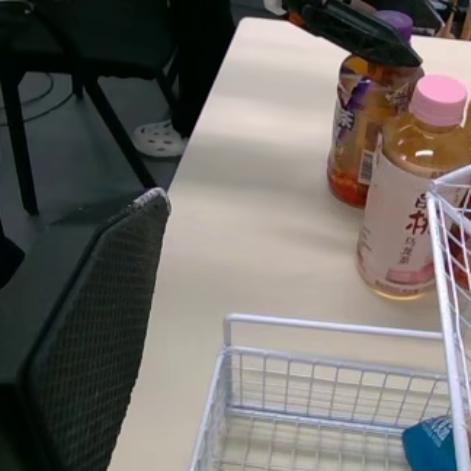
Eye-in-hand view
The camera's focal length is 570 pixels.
Is a small leftward camera yaw a good way to centre the yellow bottle at pixel (426, 143)?
=> no
If you stood in front of the camera looking at it, would the pink cap at pixel (439, 99) be on your left?
=> yes
